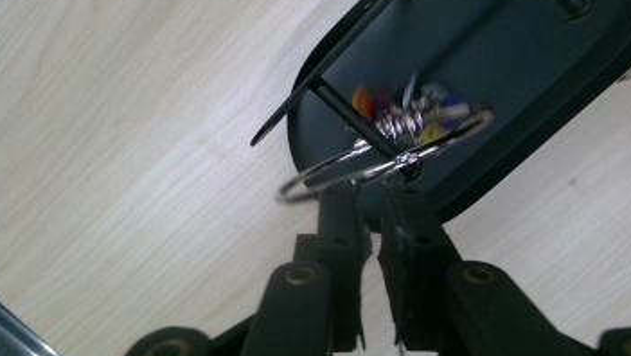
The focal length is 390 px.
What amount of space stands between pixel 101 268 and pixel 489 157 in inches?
12.49

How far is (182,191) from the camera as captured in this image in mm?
305

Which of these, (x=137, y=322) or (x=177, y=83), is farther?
(x=137, y=322)

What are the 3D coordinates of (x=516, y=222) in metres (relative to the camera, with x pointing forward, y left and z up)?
(0.296, -0.157, -0.034)

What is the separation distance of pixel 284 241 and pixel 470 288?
0.247 metres

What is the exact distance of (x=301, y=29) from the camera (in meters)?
0.285

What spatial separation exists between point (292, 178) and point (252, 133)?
0.147 feet

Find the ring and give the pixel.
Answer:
(382, 159)

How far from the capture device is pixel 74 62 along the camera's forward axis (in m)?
0.294

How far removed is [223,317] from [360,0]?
0.855ft

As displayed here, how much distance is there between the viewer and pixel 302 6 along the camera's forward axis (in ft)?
0.924

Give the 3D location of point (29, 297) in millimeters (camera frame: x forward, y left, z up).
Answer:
(324, 234, -98)

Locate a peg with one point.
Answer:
(351,119)

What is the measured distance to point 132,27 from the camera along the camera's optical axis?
0.289 metres

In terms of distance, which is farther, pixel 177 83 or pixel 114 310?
pixel 114 310

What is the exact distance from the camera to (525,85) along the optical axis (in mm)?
280

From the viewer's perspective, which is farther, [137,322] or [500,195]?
[137,322]

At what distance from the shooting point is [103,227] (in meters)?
0.312

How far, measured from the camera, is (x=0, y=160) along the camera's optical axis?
0.308 metres
